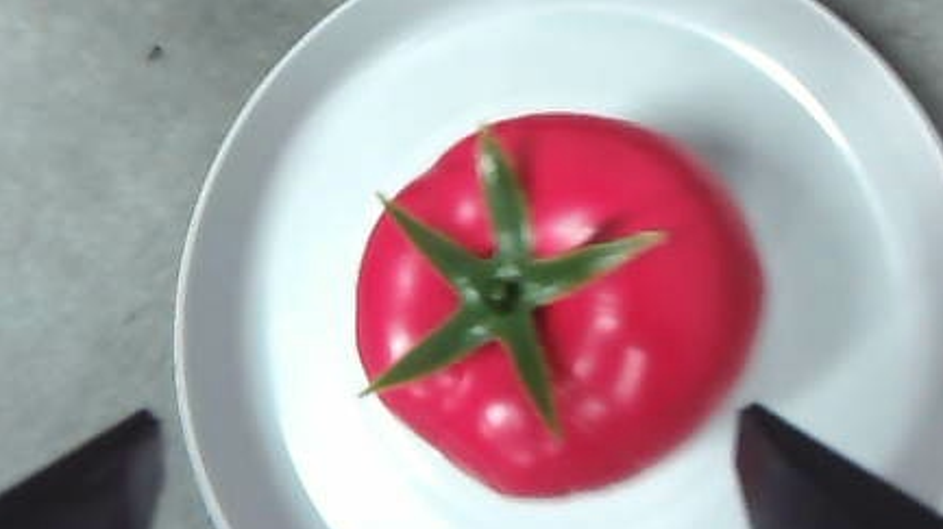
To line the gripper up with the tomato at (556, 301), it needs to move 0.019 metres right.
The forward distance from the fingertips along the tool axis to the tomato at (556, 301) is 0.058 metres.
